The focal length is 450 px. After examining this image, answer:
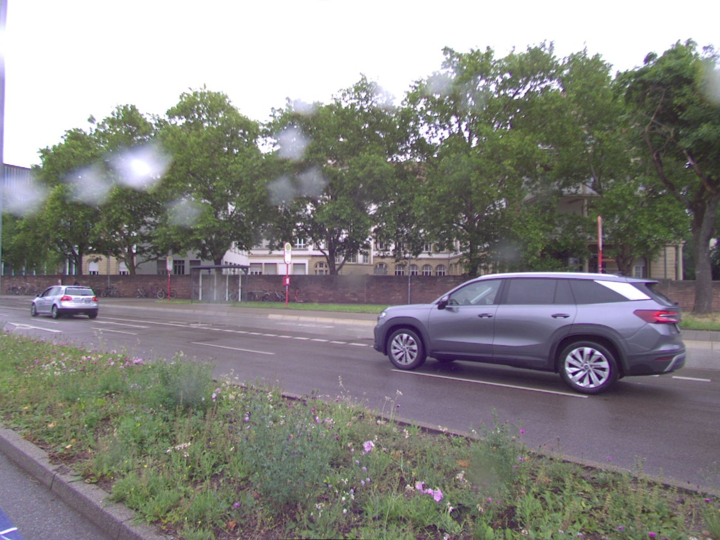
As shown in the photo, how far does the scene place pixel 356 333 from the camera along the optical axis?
15200mm

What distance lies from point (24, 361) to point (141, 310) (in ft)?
74.3

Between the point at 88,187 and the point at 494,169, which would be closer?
the point at 494,169

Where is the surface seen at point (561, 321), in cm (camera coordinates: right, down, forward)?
(276, 68, 643)

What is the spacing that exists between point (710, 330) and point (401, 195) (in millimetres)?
27089

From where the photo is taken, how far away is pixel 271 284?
124 feet

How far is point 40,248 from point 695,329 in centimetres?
5298

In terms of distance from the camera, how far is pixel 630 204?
97.1ft

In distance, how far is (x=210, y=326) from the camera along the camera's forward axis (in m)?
18.1

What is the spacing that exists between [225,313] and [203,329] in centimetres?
694

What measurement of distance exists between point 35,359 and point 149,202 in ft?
108

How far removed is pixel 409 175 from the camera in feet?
106

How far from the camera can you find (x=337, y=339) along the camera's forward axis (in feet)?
44.4

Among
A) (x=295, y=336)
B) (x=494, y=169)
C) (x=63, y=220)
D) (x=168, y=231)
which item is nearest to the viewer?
(x=295, y=336)

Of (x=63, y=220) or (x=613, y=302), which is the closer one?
(x=613, y=302)

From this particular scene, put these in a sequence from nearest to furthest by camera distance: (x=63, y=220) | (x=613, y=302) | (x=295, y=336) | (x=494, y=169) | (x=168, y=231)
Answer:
(x=613, y=302), (x=295, y=336), (x=494, y=169), (x=168, y=231), (x=63, y=220)

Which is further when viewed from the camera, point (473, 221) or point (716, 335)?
point (473, 221)

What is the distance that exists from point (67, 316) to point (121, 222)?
21.5m

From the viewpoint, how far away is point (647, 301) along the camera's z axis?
19.6 feet

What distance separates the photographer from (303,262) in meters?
68.9

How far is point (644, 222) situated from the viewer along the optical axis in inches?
1164

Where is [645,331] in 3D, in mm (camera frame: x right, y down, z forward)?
(3524, 740, 5862)

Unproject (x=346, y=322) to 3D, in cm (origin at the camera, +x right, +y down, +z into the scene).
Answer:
(-56, 207, 1812)
